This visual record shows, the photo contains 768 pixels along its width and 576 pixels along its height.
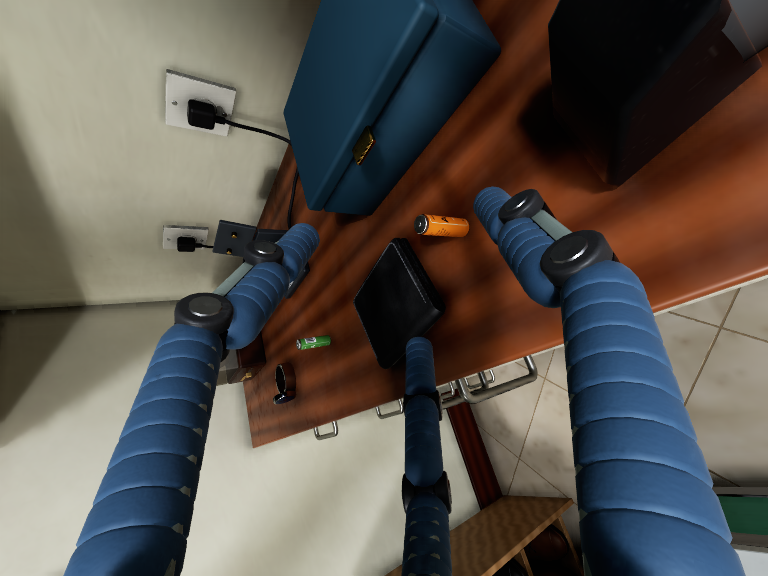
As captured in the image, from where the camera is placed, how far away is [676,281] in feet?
0.546

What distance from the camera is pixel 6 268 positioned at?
67.3 cm

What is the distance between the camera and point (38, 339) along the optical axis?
2.648ft

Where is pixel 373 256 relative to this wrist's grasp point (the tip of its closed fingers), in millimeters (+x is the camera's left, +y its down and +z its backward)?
(22, -31, -219)

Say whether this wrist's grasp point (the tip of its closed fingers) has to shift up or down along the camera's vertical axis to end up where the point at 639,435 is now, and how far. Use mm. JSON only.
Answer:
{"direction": "down", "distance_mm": 25}

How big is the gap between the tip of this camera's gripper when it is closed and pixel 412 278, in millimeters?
137

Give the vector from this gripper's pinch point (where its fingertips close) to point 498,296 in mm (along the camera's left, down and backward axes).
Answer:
(-77, 12, -84)

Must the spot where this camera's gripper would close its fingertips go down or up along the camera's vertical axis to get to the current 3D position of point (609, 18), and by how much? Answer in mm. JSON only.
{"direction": "up", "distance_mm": 93}

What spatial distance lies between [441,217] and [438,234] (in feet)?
0.042

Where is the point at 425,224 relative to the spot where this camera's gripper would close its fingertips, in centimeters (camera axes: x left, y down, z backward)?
(-2.1, -4.1, -7.5)

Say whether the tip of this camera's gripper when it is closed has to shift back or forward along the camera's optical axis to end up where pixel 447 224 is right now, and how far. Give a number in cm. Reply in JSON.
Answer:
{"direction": "forward", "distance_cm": 8.7}

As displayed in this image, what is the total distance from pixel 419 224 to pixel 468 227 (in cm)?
4.8

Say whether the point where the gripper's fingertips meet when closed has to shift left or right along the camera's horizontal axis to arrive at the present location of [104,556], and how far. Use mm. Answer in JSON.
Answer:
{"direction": "left", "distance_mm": 50}

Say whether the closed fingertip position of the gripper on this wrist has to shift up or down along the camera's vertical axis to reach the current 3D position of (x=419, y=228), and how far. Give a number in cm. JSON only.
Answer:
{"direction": "up", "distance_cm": 3.9}

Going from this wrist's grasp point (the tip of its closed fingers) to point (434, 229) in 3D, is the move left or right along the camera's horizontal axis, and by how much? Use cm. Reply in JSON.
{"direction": "right", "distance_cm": 2.8}

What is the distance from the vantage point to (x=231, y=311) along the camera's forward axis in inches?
3.79

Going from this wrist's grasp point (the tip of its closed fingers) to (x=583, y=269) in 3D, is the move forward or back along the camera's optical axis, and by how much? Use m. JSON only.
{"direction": "back", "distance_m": 0.094}

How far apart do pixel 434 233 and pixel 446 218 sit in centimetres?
1.6

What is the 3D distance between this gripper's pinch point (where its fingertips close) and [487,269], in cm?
11.6

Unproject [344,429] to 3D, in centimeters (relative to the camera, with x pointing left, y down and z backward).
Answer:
(13.0, 46.4, -109.1)
